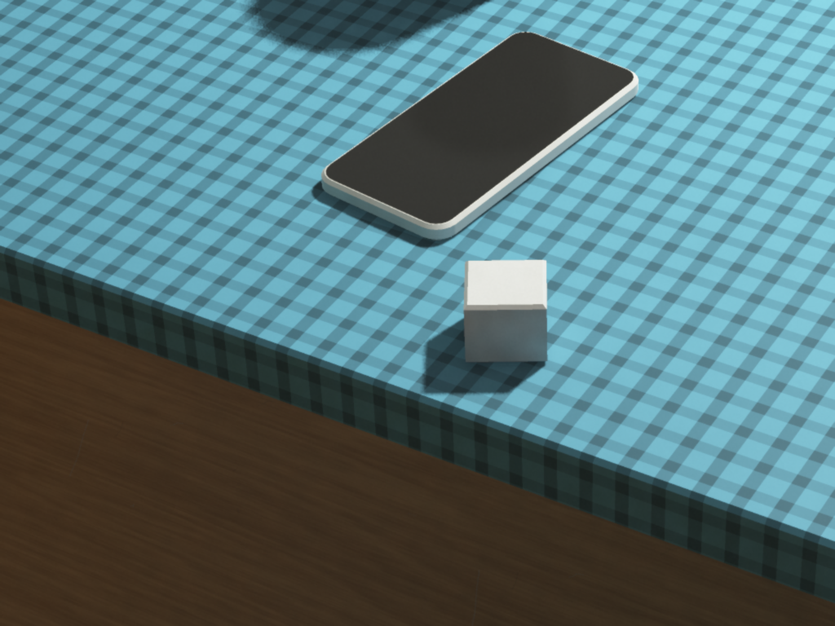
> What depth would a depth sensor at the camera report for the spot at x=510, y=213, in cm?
107.0
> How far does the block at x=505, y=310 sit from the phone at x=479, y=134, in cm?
14.8
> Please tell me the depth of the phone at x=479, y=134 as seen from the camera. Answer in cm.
110.2
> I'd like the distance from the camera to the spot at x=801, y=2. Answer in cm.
119.2
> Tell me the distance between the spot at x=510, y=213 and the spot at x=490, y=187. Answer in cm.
1.4
